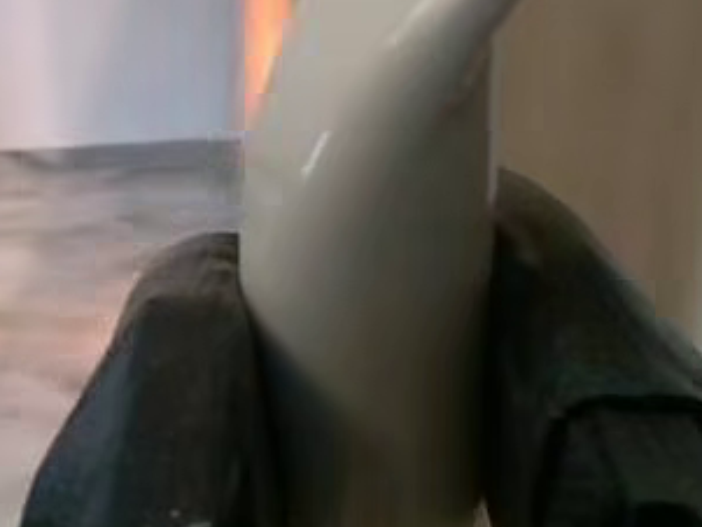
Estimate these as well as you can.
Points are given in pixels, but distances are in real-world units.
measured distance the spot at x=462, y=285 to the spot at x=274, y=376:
0.017m
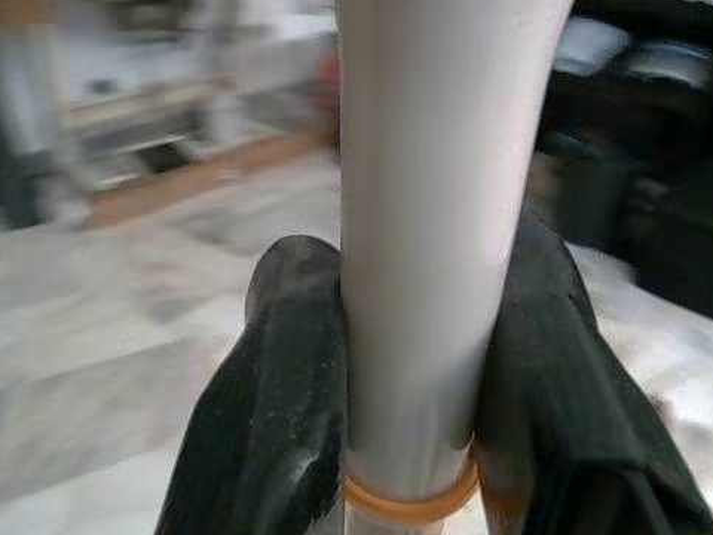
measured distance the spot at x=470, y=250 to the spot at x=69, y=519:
1.050m
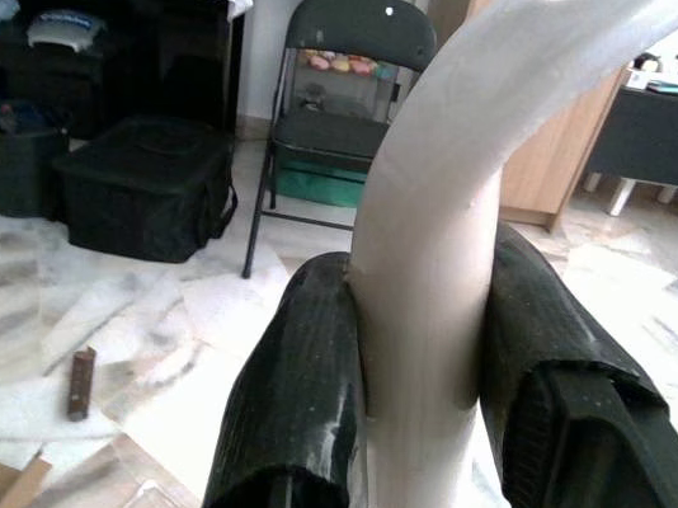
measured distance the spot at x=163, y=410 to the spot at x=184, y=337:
0.200m
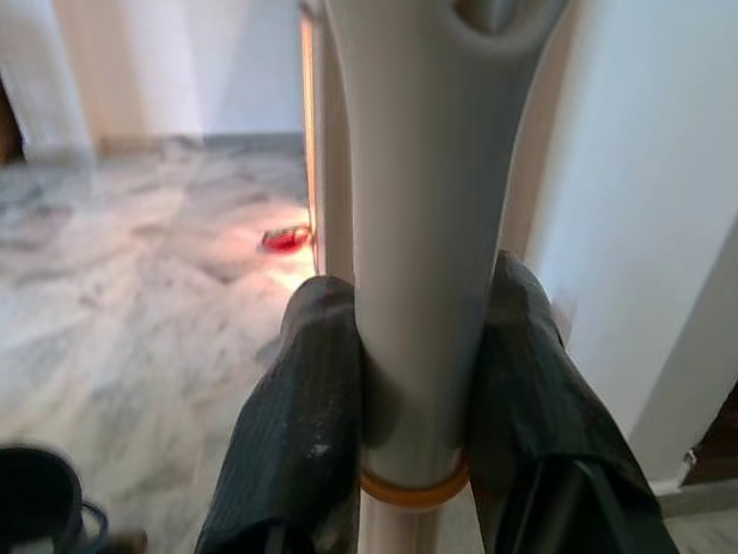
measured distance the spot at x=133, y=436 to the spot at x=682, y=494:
1.032m
